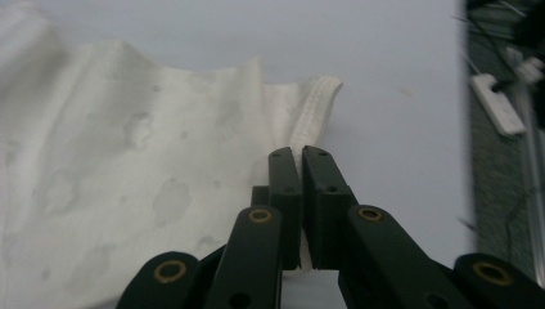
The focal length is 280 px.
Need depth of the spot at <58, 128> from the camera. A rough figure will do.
115 mm
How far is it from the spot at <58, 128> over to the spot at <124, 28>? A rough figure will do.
74 mm
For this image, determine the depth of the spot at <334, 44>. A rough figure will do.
158 mm
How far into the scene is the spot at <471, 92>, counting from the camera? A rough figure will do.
980 mm
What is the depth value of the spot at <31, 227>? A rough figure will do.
96 mm
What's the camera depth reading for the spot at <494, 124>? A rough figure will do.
929 mm
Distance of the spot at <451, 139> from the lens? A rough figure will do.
137 mm
